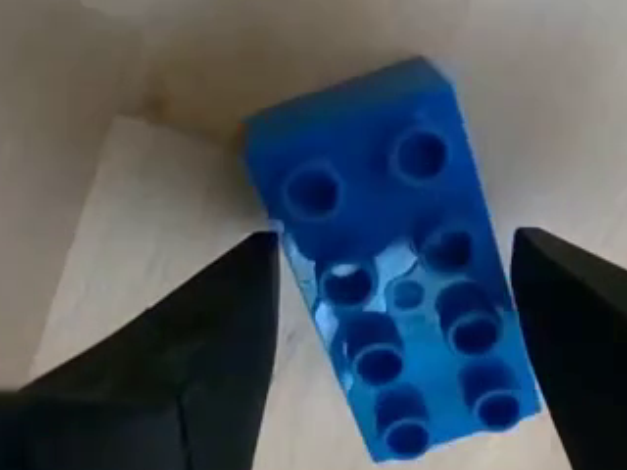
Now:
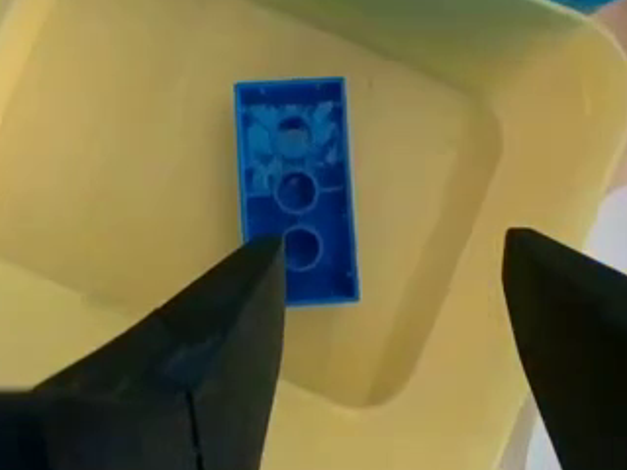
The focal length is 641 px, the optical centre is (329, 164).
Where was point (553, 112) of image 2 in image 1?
out of view
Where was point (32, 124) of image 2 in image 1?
out of view
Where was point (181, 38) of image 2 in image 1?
out of view
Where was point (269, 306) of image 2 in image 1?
on the gripper
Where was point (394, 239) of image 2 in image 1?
out of view
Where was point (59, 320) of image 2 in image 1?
out of view
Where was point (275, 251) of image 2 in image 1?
on the gripper
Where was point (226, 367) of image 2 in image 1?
on the gripper
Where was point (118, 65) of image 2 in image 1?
out of view
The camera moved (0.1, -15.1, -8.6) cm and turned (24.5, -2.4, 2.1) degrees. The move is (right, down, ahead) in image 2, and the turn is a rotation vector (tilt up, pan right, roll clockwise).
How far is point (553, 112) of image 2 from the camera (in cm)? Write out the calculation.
Same point in image 1: out of view, so can't triangulate
Depth by eye ~ 17.5 cm
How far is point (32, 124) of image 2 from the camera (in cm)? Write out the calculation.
Same point in image 1: out of view, so can't triangulate
Depth by eye ~ 20.3 cm
